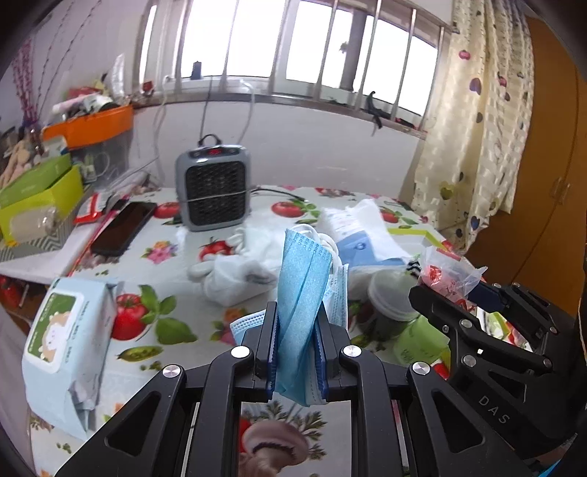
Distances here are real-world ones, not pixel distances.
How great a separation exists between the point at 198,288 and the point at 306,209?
283mm

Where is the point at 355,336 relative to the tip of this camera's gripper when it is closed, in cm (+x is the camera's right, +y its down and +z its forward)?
(7.3, 6.5, 10.9)

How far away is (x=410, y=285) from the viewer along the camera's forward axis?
23.3 centimetres

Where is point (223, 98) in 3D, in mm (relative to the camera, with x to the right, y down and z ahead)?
(-196, -430, 515)

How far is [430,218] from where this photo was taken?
0.763 metres

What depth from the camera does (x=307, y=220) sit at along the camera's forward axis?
1.394 feet

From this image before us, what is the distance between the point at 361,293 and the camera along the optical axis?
27.0 cm

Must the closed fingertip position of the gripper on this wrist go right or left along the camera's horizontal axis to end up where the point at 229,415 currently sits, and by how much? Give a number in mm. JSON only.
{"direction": "left", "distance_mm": 17}

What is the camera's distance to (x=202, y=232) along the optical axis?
35.0cm

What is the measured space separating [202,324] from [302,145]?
59.4cm

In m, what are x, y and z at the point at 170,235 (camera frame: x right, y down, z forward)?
(-0.200, -0.024, 0.332)

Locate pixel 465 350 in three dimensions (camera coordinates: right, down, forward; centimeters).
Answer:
(8.4, 4.9, 7.8)

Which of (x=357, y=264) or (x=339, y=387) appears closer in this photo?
(x=339, y=387)

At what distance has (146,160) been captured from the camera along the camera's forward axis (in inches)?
22.38

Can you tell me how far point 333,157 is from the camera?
26.81 inches

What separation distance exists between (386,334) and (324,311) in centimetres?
17.1

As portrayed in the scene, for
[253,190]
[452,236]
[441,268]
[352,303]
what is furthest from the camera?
[452,236]

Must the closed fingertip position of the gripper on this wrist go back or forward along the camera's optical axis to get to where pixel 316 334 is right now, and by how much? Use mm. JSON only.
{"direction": "back", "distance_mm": 41}

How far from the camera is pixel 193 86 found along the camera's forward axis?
48.6 cm

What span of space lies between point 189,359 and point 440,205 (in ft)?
2.926

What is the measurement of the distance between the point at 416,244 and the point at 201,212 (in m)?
0.409

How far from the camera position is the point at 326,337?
0.086m

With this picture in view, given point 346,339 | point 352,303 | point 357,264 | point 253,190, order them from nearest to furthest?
point 346,339, point 357,264, point 352,303, point 253,190

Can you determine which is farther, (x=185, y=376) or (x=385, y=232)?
(x=385, y=232)

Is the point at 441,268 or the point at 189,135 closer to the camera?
the point at 441,268

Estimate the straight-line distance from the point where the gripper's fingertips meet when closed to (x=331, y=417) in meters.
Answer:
0.128

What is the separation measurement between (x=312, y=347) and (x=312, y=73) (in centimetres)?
77.1
